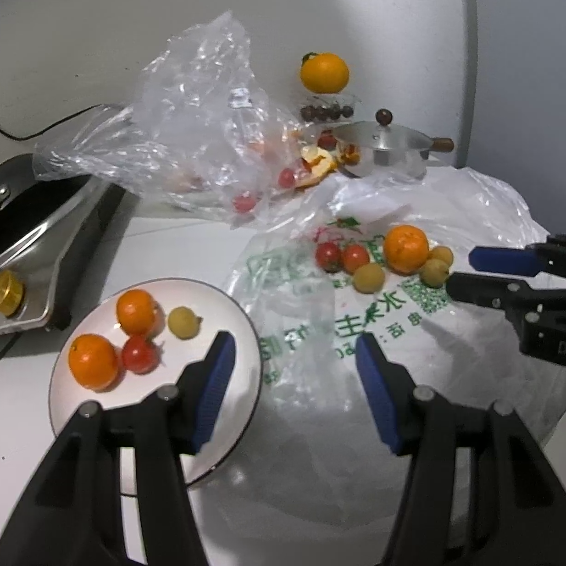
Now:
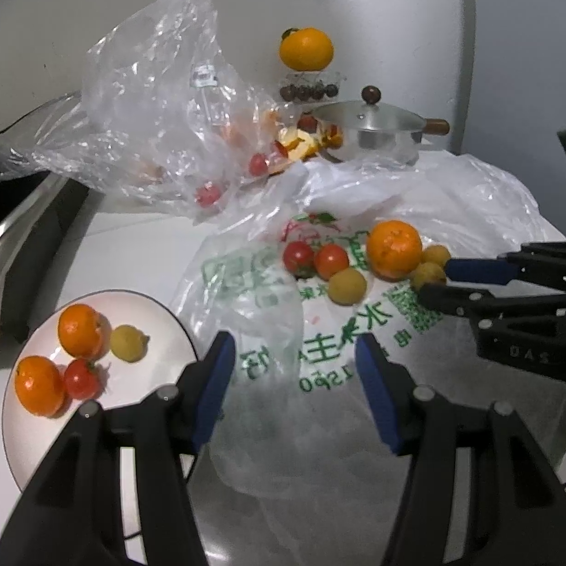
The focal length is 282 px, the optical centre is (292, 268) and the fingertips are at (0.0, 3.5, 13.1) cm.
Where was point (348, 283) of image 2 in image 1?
[369, 276]
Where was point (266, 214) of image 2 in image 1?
[303, 218]
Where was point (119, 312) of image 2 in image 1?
[177, 296]
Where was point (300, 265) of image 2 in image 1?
[330, 261]
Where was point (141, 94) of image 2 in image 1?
[187, 111]
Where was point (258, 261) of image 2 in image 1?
[293, 258]
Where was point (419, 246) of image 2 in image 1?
[427, 246]
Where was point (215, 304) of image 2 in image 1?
[261, 291]
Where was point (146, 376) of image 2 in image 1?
[197, 351]
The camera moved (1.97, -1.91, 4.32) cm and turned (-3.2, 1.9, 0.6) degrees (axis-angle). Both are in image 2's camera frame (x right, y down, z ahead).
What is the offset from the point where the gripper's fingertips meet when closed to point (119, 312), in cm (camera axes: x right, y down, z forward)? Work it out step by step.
Match in image 1: (177, 296)
Lens distortion: too large to triangulate
Estimated depth ≈ 17.7 cm
Right of the camera ≈ -12.7 cm
Down from the camera ≈ 3.2 cm
From the fingertips = (right, down, depth) - fingertips = (-12.7, 3.2, 17.7) - (0.0, 3.5, 13.1) = (-12.7, -0.3, 4.6) cm
Between the fingers? no
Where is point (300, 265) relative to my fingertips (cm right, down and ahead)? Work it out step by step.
Match in image 1: (330, 261)
Lens distortion: small
Without the rotation = (330, 261) rotated by (3.2, -1.9, -0.6) degrees = (320, 245)
Parallax in x = 320 - 300 = 20 px
Pixels from centre = 320 - 292 = 28 px
Depth = (focal length × move right - pixels from centre × move ahead) / parallax = (282 × 1.97 - 28 × 4.32) / 20 = (555.54 - 120.96) / 20 = 434.58 / 20 = 21.7 cm
Right of the camera = (x - centre x) × depth / focal length = (300 - 292) × 21.7 / 282 = 0.6 cm
Down from the camera = (y - centre y) × depth / focal length = (265 - 268) × 21.7 / 282 = -0.2 cm
From the fingertips = (right, down, depth) - fingertips = (0.6, -0.2, 21.7) - (0.0, 3.5, 13.1) = (0.6, -3.7, 8.6) cm
Between the fingers? no
